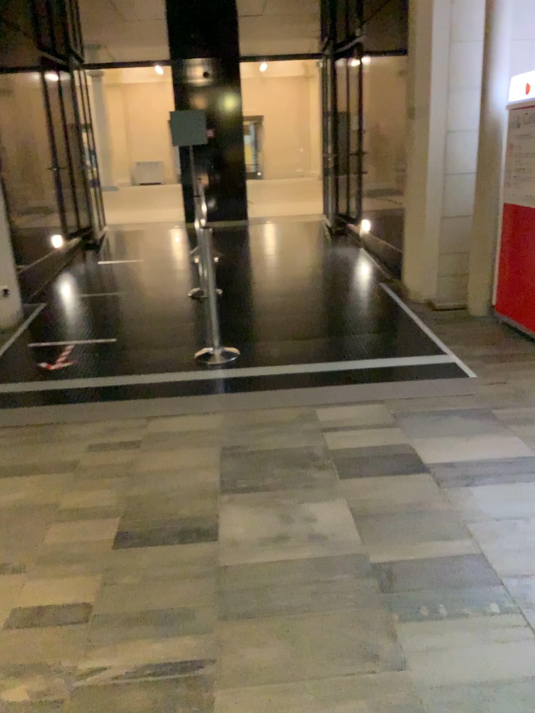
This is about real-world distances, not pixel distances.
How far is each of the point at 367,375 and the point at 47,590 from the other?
257 centimetres

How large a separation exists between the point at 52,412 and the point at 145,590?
1983 mm

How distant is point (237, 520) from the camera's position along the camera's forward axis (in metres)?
2.66

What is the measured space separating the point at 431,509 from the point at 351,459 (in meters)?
0.58

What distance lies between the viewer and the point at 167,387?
4195 mm

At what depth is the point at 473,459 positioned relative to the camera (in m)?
3.06

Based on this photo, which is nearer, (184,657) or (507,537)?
(184,657)

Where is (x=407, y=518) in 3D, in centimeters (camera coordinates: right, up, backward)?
(62, -74, -261)

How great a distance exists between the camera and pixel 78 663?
194 centimetres

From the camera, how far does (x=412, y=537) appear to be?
8.13ft

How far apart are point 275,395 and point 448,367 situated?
128 centimetres

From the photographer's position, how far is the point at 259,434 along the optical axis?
3490 millimetres

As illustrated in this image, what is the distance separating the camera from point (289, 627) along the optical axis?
204cm

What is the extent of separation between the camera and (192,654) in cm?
195

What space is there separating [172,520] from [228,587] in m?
0.53

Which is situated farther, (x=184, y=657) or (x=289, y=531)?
(x=289, y=531)

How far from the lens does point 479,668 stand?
1.84m

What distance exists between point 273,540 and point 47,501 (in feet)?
3.75

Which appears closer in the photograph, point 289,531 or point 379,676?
point 379,676

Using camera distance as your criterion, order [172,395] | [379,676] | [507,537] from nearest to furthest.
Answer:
[379,676] → [507,537] → [172,395]

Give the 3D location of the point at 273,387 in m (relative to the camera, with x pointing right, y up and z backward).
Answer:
(0.05, -0.27, -4.13)

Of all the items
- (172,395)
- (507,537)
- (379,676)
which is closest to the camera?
(379,676)

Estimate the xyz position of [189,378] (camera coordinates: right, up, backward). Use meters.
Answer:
(-0.55, -0.22, -4.29)
